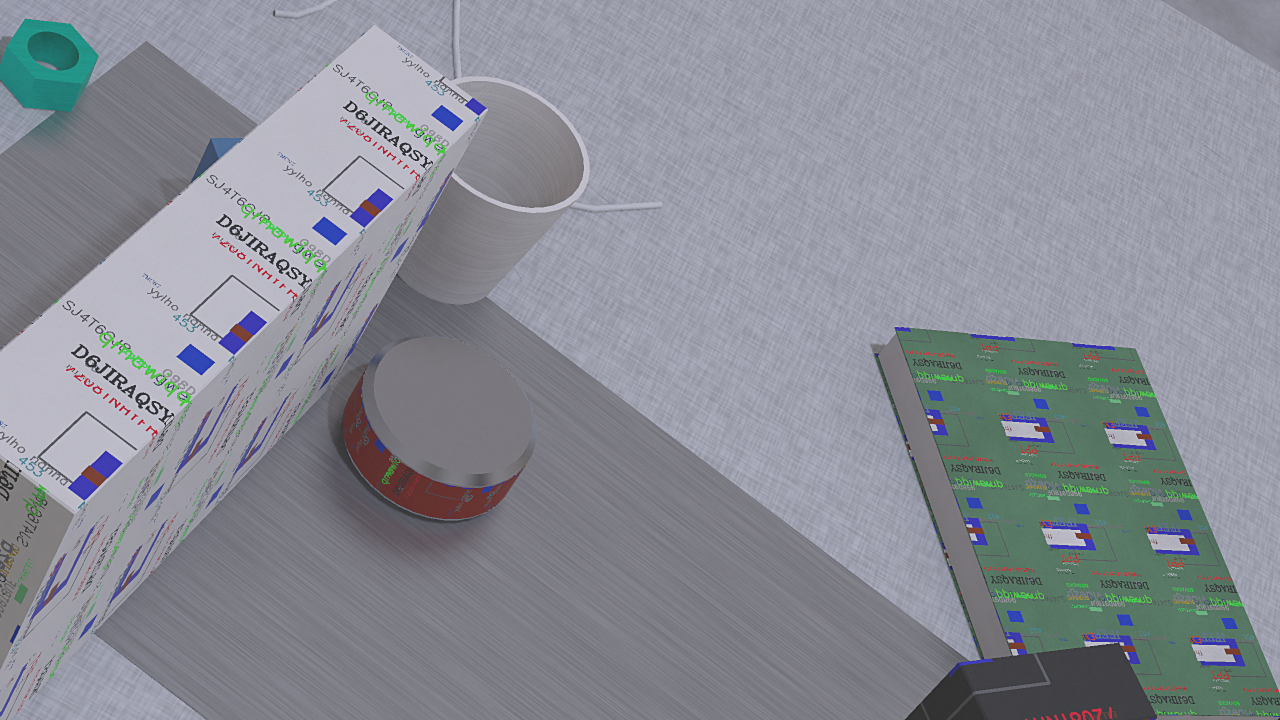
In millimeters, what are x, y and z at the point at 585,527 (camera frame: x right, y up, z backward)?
(-25, -78, -1263)

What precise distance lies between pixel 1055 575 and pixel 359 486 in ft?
1.17

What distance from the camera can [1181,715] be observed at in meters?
1.32

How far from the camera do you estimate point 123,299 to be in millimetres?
976

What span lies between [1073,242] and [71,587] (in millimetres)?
738

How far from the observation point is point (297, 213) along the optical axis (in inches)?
40.91

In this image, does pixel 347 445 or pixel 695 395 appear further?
pixel 695 395

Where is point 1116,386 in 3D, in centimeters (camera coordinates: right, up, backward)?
(25.6, -1.4, -145.3)

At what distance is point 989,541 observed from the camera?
1337 mm

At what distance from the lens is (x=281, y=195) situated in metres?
1.04

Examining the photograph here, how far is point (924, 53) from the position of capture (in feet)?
5.27

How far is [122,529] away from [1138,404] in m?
0.64

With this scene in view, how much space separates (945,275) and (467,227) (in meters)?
0.34

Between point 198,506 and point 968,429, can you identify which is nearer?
point 198,506

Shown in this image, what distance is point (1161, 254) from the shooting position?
158.4cm

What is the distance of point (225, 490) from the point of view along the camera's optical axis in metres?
1.17

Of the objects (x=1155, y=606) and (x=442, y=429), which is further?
(x=1155, y=606)
